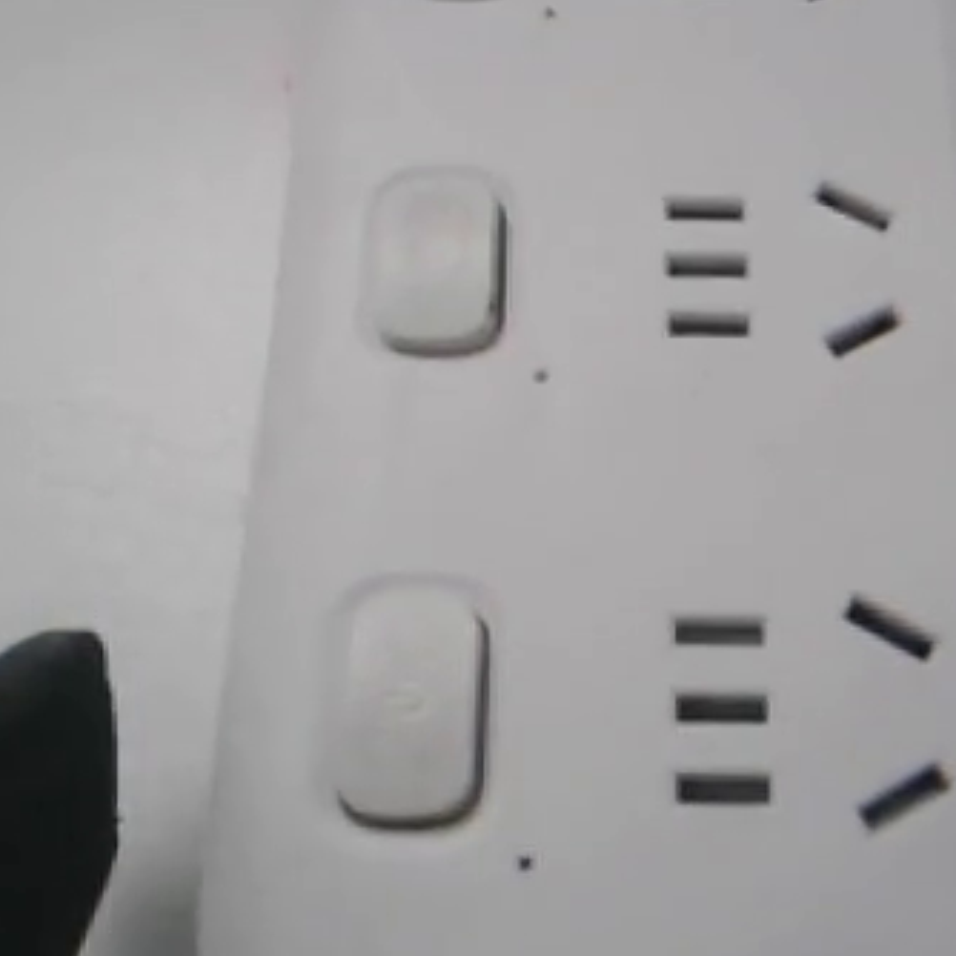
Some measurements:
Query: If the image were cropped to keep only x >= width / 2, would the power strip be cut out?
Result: no
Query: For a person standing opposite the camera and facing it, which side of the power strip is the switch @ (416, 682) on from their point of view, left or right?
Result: right
